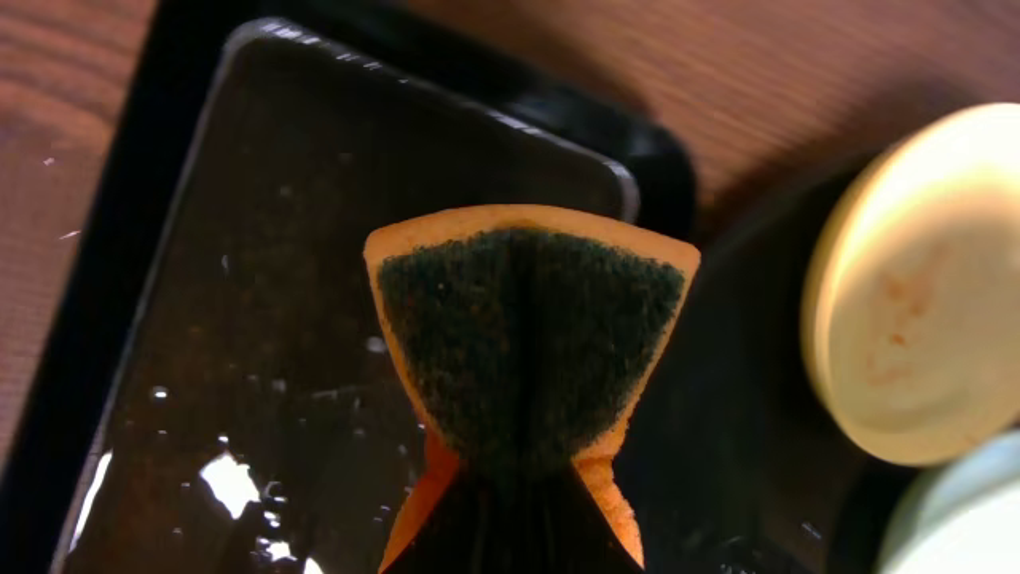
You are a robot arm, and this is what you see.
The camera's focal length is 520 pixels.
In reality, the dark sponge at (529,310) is 4.3 centimetres wide.
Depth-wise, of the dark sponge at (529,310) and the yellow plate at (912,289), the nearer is the dark sponge.
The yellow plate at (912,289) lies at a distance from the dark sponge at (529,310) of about 27.9 centimetres.
